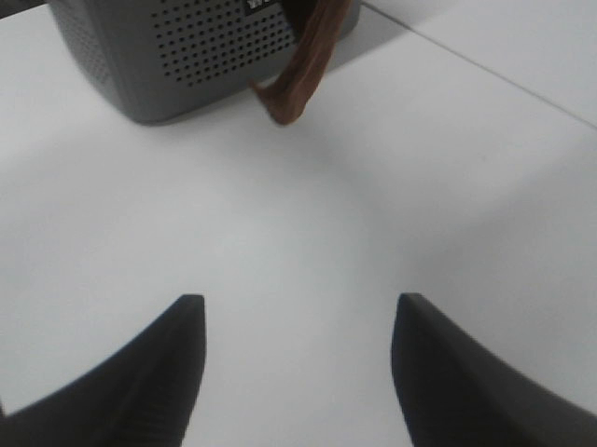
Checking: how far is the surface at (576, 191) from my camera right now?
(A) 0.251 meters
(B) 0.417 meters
(B)
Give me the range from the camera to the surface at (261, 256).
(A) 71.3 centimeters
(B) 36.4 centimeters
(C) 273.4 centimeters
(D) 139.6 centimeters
(B)
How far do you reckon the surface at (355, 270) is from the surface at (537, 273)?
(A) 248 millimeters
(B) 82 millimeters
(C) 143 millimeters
(C)
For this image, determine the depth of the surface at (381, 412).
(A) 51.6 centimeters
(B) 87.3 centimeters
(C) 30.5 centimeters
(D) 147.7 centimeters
(C)
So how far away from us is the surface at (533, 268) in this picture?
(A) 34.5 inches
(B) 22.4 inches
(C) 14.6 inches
(C)
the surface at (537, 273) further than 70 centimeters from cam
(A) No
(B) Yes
(A)
